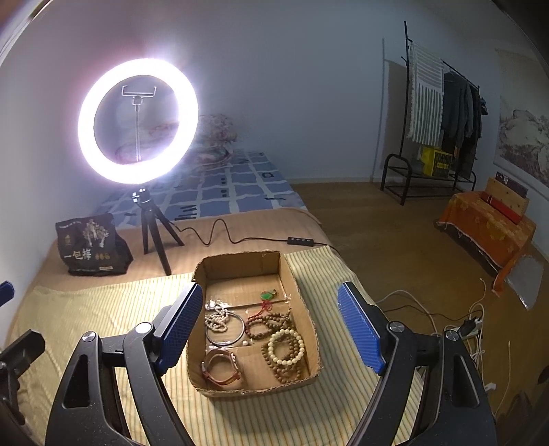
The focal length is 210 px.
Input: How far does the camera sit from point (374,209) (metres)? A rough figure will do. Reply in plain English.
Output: Relative to the camera, point (374,209) sits at a depth of 1.46 meters.
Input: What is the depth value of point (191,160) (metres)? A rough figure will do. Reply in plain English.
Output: The range from the camera to point (191,160) is 1.12 meters.
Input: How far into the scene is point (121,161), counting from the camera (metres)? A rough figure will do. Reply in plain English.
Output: The range from the camera to point (121,161) is 0.34 meters.
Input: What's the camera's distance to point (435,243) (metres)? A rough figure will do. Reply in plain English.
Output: The z-distance from the camera to point (435,243) is 1.07 meters.
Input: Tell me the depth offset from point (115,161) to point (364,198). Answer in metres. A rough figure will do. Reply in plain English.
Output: From the camera, point (364,198) is more distant than point (115,161) by 1.29 meters.
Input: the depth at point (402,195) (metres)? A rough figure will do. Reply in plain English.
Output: Point (402,195) sits 1.51 meters from the camera.
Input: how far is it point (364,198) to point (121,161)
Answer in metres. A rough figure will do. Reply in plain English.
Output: The segment joining point (364,198) and point (121,161) has a length of 1.68 meters.
